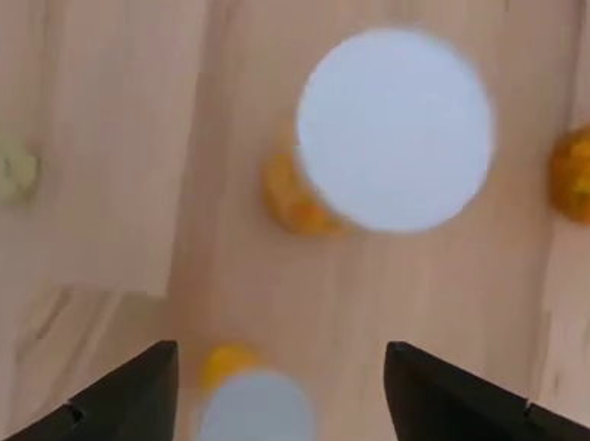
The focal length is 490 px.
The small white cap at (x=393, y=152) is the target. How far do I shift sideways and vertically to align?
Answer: right 0.022 m and up 0.044 m
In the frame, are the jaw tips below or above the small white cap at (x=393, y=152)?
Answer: below
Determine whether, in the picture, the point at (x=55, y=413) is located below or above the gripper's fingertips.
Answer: below
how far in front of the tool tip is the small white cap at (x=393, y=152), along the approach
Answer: 0.013 m
